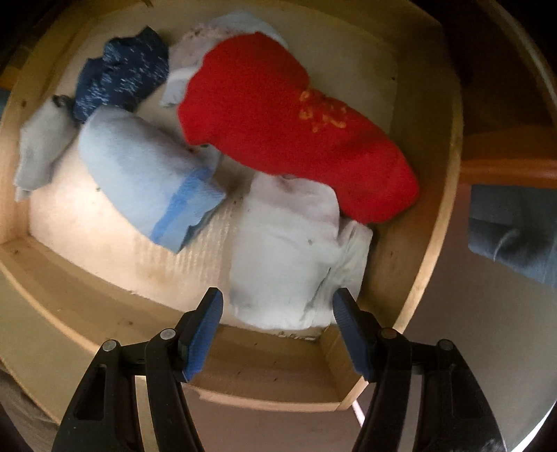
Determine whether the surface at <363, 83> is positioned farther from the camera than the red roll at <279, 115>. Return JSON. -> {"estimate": true}
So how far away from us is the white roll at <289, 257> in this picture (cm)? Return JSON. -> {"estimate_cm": 12.1}
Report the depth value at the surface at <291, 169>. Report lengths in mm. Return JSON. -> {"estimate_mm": 106}
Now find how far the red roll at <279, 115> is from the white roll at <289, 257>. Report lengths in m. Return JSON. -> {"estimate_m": 0.076}
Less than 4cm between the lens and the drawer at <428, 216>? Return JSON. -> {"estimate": false}
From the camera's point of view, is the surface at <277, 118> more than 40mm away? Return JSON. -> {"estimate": true}
